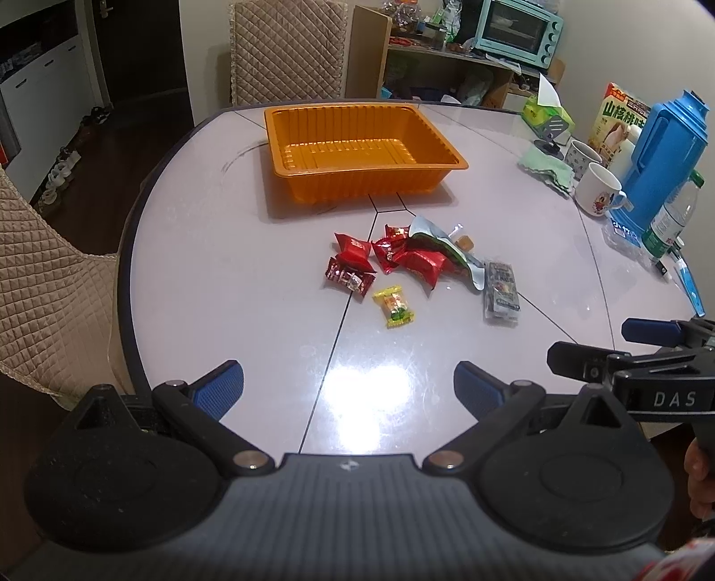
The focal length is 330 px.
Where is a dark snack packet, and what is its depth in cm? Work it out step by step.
Position in the image: (358, 283)
Edges: (328, 266), (369, 286)
Apparent size = sqrt((369 - 328)^2 + (286 - 266)^2) = 46 px
True size: about 5.2 cm
Depth = focal length * true size / apparent size = 330 * 5.2 / 46 = 37.3 cm
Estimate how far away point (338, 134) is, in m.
0.56
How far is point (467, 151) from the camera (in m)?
0.61
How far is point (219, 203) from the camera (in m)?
0.45
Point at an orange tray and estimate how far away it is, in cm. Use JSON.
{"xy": [341, 150], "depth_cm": 54.7}
